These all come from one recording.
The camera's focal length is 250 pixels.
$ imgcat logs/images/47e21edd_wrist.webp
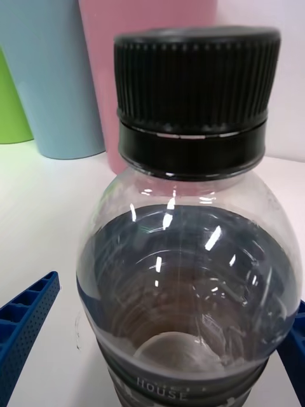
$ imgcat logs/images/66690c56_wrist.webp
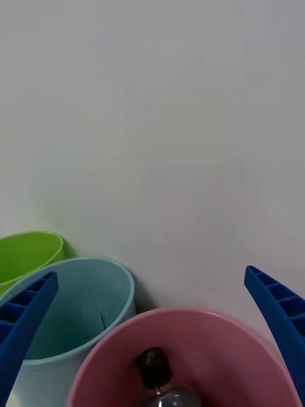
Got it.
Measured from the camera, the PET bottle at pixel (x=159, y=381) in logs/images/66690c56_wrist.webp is 25.1 cm away.
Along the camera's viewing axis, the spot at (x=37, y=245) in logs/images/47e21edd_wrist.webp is 26.3 cm out.
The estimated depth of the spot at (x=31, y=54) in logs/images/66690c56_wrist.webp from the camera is 30.8 cm.
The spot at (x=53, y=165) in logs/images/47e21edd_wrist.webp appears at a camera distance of 40.7 cm.
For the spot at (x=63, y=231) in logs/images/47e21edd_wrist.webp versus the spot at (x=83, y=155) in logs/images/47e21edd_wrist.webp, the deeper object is the spot at (x=83, y=155) in logs/images/47e21edd_wrist.webp.
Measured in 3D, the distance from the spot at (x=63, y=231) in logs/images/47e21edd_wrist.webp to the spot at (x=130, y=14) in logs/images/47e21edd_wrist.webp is 22.9 cm.
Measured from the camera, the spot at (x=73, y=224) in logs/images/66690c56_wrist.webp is 38.8 cm away.
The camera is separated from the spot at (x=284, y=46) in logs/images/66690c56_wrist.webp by 14.4 cm.
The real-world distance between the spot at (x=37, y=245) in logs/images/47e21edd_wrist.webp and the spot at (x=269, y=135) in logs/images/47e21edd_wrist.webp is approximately 36.0 cm.
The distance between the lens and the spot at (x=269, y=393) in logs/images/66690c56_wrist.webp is 19.4 cm.
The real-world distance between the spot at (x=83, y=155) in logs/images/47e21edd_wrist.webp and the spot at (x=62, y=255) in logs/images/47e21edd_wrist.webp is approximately 21.8 cm.
